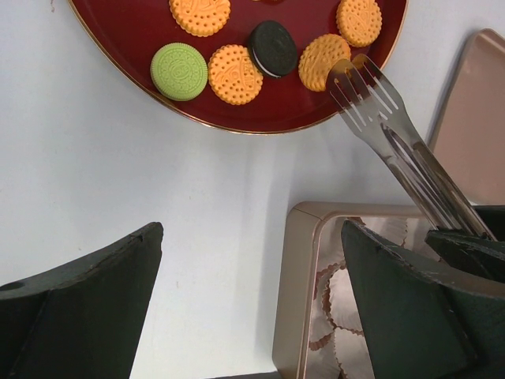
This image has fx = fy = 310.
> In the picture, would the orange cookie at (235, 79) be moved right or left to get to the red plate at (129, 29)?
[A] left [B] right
A
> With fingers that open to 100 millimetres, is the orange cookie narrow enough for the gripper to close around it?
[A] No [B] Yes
B
